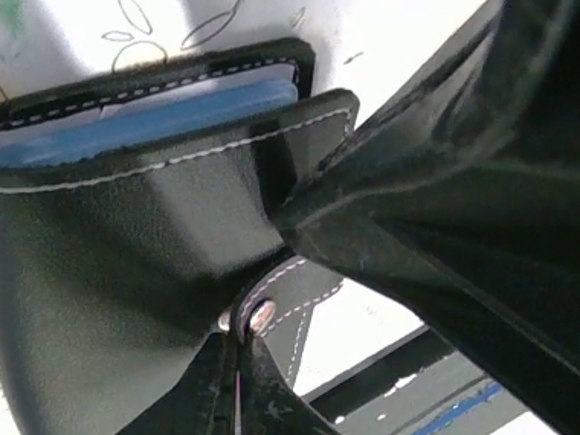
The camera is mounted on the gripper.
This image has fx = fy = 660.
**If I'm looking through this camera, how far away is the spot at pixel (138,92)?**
The depth is 11.4 cm.

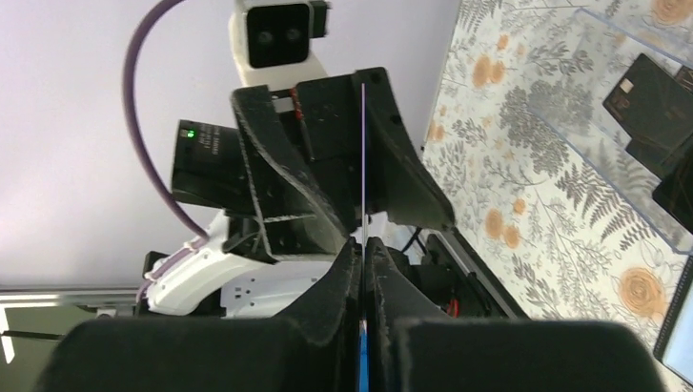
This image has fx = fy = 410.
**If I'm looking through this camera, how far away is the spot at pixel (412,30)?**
The depth is 73.9 cm.

